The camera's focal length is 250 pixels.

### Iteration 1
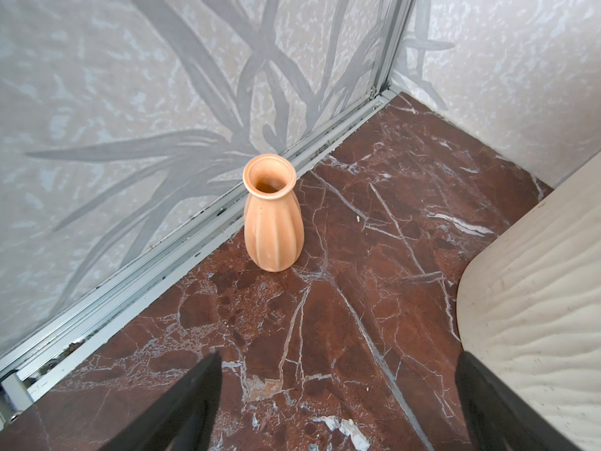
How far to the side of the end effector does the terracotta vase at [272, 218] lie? 5.0 cm to the left.
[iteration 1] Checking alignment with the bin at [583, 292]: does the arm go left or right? Right.

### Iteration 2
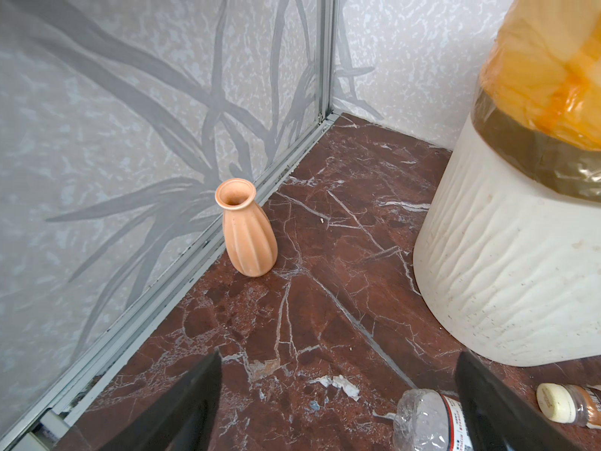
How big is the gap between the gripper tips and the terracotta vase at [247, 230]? Approx. 20.2 cm.

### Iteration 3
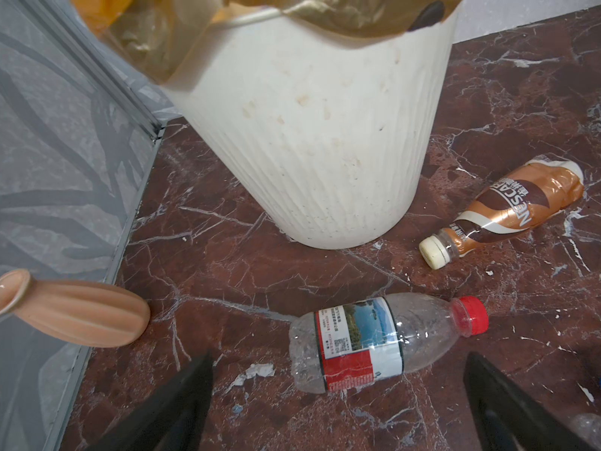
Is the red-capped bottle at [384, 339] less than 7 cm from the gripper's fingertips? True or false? False.

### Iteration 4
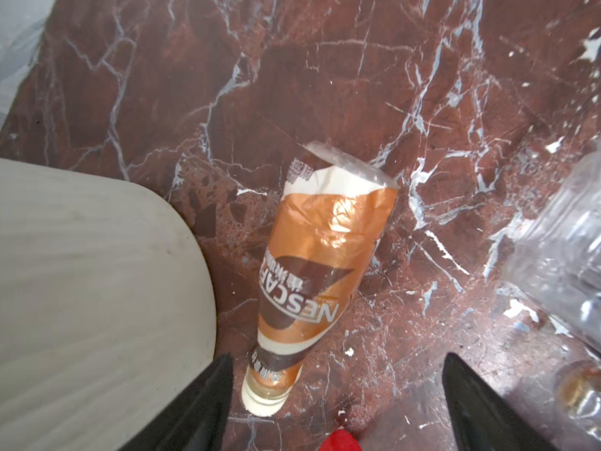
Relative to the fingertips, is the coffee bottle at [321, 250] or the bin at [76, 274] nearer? The coffee bottle.

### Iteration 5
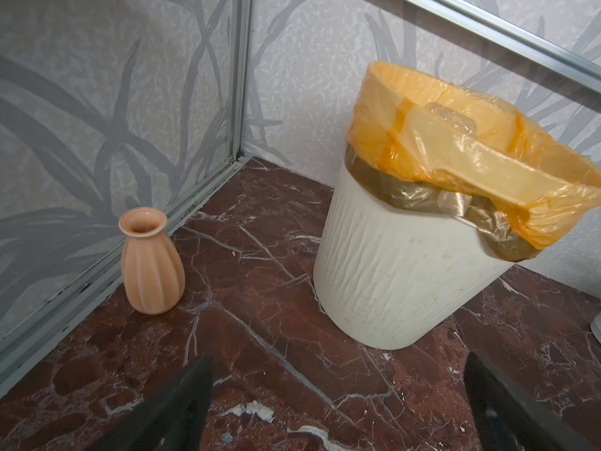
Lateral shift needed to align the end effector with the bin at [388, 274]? 5.8 cm to the right.
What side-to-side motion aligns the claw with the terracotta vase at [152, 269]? 19.0 cm to the left.
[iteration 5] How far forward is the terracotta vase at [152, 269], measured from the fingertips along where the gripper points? Approx. 15.7 cm.
